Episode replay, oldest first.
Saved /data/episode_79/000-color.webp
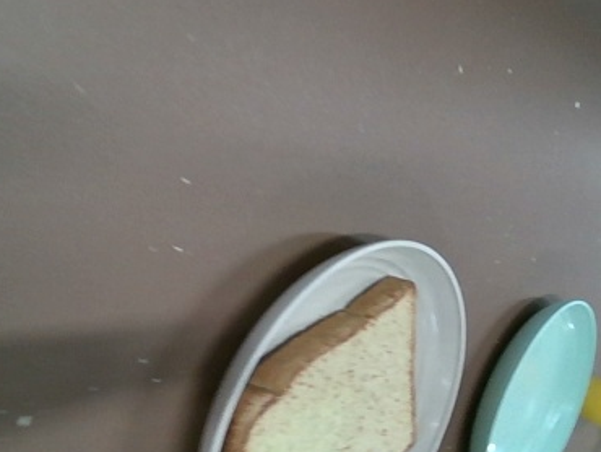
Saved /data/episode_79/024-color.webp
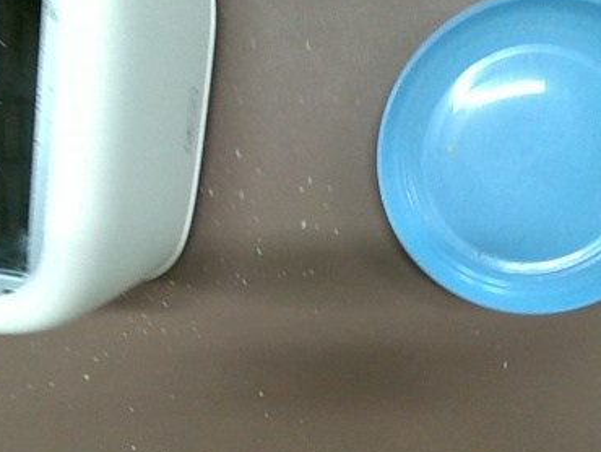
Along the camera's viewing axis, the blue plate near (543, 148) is 16 inches out.
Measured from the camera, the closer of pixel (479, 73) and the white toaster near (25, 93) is the white toaster near (25, 93).
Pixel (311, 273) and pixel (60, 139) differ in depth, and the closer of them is pixel (60, 139).
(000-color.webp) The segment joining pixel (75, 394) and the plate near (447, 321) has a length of 9 inches.
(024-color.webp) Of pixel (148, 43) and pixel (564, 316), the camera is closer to pixel (148, 43).
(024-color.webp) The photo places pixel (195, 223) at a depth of 17 inches.
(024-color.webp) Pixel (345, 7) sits 16 inches from the camera.
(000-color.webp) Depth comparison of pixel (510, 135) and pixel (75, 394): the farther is pixel (510, 135).
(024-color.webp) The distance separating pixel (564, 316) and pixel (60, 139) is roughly 13 inches.
